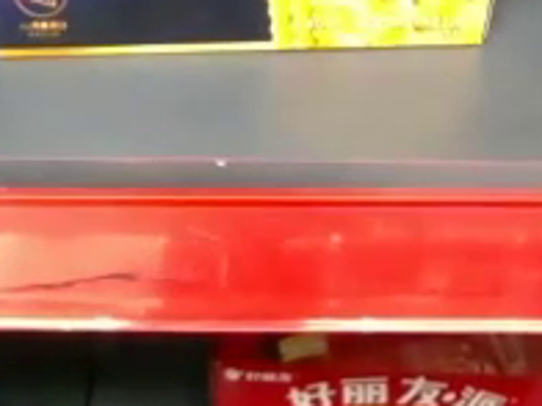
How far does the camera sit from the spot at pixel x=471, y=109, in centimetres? approximately 31.0cm
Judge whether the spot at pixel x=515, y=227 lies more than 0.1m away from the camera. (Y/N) Y
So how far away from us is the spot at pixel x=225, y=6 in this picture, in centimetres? approximately 32.2cm
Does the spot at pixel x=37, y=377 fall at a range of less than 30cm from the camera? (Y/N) N
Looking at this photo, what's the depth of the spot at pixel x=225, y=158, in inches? approximately 11.0in
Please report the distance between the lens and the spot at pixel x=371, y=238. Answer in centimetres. approximately 27.8cm
